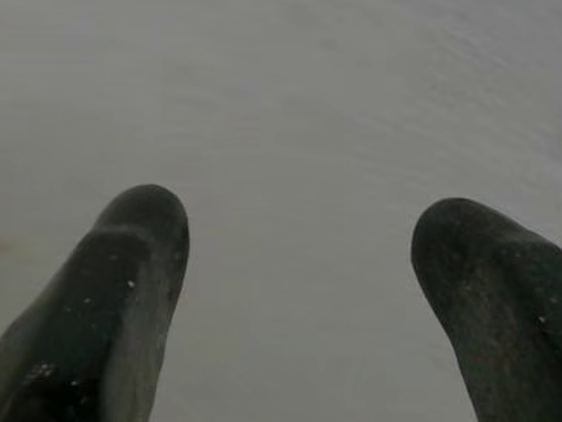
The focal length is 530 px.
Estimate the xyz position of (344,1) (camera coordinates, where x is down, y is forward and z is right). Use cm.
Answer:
(-10.0, 24.9, 3.0)

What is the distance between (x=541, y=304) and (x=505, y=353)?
0.035 ft

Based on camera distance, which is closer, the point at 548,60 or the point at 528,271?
the point at 528,271

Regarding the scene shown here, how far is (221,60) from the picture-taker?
0.902 ft

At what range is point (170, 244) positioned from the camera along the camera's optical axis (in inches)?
3.48

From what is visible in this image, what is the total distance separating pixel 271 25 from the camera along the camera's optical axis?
0.856ft

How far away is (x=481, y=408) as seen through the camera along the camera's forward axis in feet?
0.277

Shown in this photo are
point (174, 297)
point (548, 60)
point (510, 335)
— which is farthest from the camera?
point (548, 60)

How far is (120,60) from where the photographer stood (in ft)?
0.942

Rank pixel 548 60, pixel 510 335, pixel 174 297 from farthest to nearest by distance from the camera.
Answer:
pixel 548 60
pixel 174 297
pixel 510 335

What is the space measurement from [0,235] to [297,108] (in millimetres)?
232

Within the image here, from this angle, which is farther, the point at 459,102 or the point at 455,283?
the point at 459,102

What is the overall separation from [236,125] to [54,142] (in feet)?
0.391

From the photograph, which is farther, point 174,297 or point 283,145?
point 283,145

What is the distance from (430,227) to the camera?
99mm

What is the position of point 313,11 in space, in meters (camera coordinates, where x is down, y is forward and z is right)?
(-0.097, 0.254, 0.016)

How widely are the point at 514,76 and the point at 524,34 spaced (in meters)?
0.019

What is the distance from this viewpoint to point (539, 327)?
0.067 meters

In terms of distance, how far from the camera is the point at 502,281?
7.5 cm

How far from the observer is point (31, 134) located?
322 mm

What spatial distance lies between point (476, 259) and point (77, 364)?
58mm

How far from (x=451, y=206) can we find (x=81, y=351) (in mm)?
66

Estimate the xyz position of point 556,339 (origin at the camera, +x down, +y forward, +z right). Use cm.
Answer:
(1.5, 6.5, 3.2)
